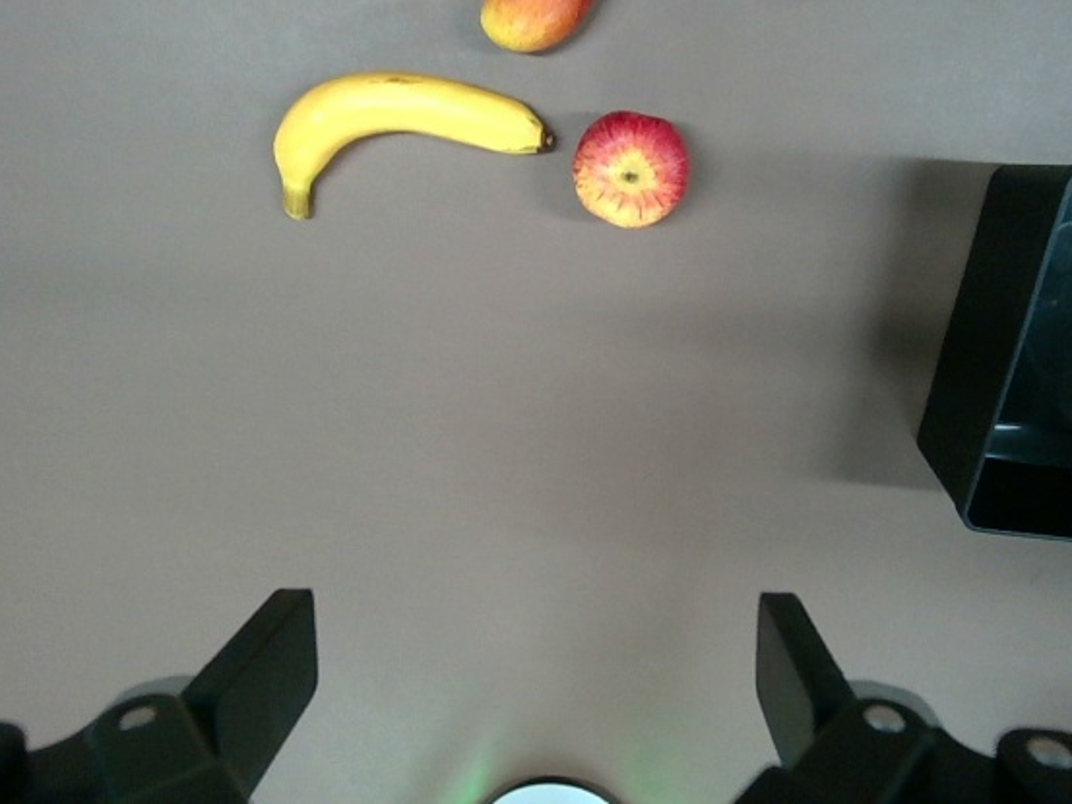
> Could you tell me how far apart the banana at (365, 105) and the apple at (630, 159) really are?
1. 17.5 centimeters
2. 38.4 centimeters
1
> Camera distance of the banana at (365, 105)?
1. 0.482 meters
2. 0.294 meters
1
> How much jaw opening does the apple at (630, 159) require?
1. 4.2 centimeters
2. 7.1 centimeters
2
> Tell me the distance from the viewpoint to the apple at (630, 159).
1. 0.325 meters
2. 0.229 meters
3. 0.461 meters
3
